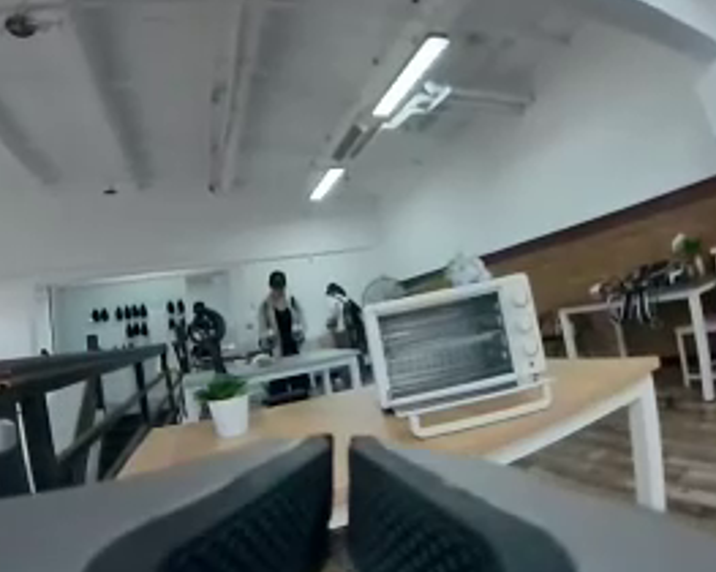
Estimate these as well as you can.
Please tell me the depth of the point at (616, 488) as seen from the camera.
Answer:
1.63m
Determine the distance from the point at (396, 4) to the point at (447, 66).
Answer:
1.01m
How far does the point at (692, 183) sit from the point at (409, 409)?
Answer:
3.15m
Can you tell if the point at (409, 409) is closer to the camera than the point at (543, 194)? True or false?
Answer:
true
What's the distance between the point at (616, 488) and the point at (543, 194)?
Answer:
3.16m
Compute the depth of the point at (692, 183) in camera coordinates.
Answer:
2.62m
